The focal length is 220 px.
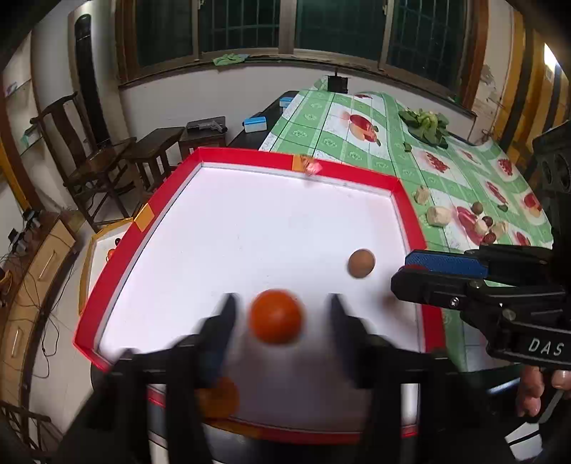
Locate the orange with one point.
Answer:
(276, 315)

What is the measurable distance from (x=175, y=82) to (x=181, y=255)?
1.599m

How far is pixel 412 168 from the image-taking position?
333mm

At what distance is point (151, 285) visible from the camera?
0.155 metres

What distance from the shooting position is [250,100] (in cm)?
120.7

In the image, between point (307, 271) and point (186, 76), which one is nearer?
point (307, 271)

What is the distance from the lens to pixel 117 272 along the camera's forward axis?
0.475ft

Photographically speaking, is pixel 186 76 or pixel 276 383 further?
pixel 186 76

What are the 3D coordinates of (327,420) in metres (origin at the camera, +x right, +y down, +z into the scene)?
(0.028, 0.112, 0.101)

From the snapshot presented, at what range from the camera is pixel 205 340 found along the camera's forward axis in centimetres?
7.9

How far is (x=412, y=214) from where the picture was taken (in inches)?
7.73

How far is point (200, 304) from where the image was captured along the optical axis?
148mm

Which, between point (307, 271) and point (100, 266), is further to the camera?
point (100, 266)

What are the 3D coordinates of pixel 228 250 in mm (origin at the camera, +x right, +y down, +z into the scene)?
(-46, 7, 182)

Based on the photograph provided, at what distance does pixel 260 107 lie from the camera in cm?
123.8

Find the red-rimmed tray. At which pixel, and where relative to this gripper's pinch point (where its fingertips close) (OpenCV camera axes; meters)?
(410,209), offset (0.133, -0.068, 0.070)

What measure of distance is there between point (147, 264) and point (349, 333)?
0.561ft

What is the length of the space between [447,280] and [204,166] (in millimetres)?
280

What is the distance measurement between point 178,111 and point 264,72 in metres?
0.698
